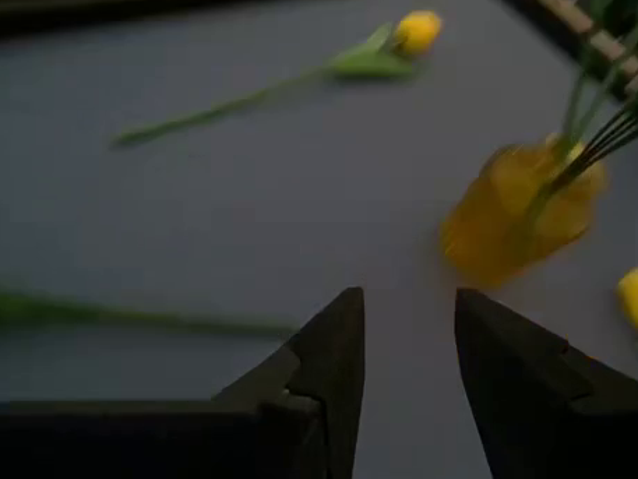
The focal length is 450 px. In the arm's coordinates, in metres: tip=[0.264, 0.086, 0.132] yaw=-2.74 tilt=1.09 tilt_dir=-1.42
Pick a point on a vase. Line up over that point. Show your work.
Vase: at (508, 225)
Going straight down, the gripper lands at: (259, 448)
Gap right in the image ≈ 0.113 m
Gap up in the image ≈ 0.121 m
Image right, in the arm's axes = (cos(yaw), sin(yaw)) = (cos(-2.74), sin(-2.74)) = (-0.920, -0.391)
Image up, in the arm's axes = (-sin(yaw), cos(yaw)) = (0.391, -0.920)
Move = gap right × image right + gap up × image up = 0.113 × (-0.920, -0.391) + 0.121 × (0.391, -0.920) = (-0.057, -0.156) m
Goal = tip + move = (0.264, 0.086) + (-0.057, -0.156) = (0.207, -0.070) m
Distance to move = √((-0.057)² + (-0.156)²) = 0.166 m
Lined up to begin with (within 0.02 m)? 0.166 ≥ 0.02, so no
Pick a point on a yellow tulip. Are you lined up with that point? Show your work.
Yellow tulip: at (418, 30)
Going straight down, the gripper lands at: (259, 448)
Gap right in the image ≈ 0.081 m
Gap up in the image ≈ 0.373 m
Image right, in the arm's axes = (cos(yaw), sin(yaw)) = (cos(-2.74), sin(-2.74)) = (-0.920, -0.391)
Image up, in the arm's axes = (-sin(yaw), cos(yaw)) = (0.391, -0.920)
Move = gap right × image right + gap up × image up = 0.081 × (-0.920, -0.391) + 0.373 × (0.391, -0.920) = (0.071, -0.375) m
Goal = tip + move = (0.264, 0.086) + (0.071, -0.375) = (0.335, -0.289) m
Distance to move = √(0.071² + (-0.375)²) = 0.382 m
Lined up (within 0.02 m)? 0.382 ≥ 0.02, so no
